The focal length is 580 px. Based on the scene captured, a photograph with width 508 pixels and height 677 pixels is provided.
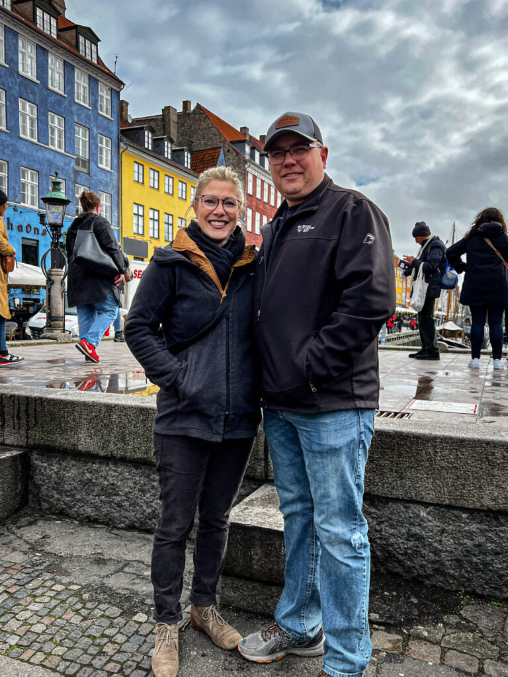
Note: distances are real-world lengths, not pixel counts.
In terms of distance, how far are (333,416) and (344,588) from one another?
0.64 meters

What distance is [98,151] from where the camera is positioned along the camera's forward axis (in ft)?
105

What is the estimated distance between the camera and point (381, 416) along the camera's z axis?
3.50 metres

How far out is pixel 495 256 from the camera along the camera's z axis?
22.1 feet

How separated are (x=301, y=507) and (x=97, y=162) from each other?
32.3 m

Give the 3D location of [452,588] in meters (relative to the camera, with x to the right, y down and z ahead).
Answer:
(1.07, 1.34, 3.11)

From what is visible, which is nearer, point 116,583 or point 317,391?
point 317,391

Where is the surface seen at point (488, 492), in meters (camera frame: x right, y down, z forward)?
(1.18, 0.78, 2.92)

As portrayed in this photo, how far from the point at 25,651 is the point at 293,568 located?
4.22ft

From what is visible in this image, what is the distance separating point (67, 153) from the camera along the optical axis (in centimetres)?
2944

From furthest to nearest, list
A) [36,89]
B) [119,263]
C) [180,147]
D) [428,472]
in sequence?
1. [180,147]
2. [36,89]
3. [119,263]
4. [428,472]

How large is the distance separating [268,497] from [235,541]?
417mm

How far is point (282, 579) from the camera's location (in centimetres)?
293

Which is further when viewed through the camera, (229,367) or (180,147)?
(180,147)

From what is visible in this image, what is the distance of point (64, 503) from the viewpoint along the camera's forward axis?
4.28 metres

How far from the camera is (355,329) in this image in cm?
202

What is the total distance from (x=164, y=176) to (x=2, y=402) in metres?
36.0

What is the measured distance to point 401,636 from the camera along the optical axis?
109 inches

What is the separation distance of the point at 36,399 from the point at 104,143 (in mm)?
31259

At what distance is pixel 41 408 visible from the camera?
4.19m

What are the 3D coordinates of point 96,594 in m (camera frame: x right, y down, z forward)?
(-0.87, 1.41, 3.19)

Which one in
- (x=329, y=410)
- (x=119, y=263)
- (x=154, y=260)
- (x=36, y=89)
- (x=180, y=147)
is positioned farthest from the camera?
(x=180, y=147)

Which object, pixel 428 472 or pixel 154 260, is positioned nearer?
pixel 154 260
